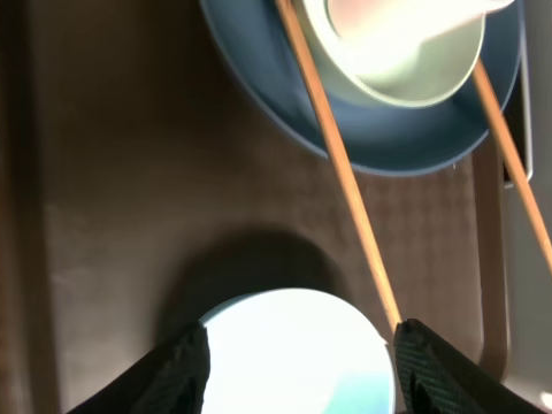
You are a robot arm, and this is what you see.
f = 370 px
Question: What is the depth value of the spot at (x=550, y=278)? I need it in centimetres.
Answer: 23.5 cm from the camera.

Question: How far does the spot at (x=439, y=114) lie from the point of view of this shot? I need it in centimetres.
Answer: Roughly 23.2 cm from the viewpoint.

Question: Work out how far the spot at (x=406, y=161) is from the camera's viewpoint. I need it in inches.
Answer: Approximately 8.1 in.

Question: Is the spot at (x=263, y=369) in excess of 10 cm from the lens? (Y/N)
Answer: Y

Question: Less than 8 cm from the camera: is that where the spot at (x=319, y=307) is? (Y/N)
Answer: N

